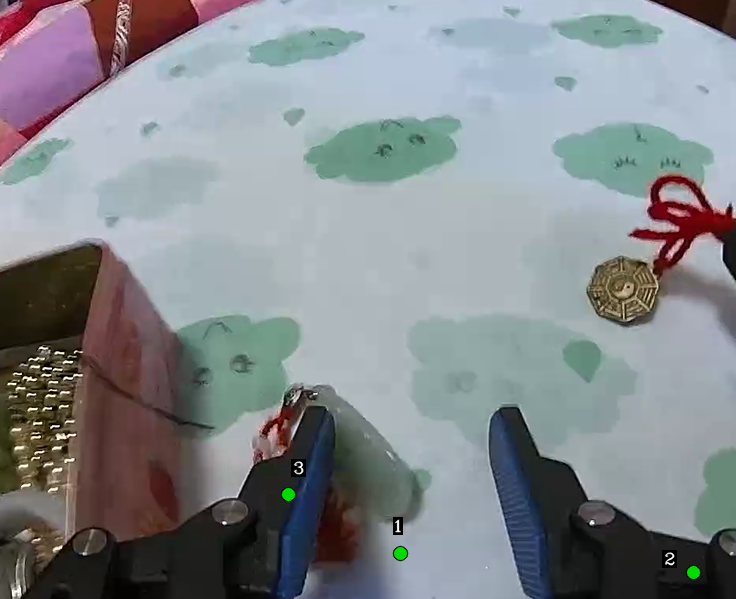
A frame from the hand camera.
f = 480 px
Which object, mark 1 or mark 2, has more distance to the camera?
Mark 1.
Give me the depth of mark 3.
85 mm.
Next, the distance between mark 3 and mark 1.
43 mm.
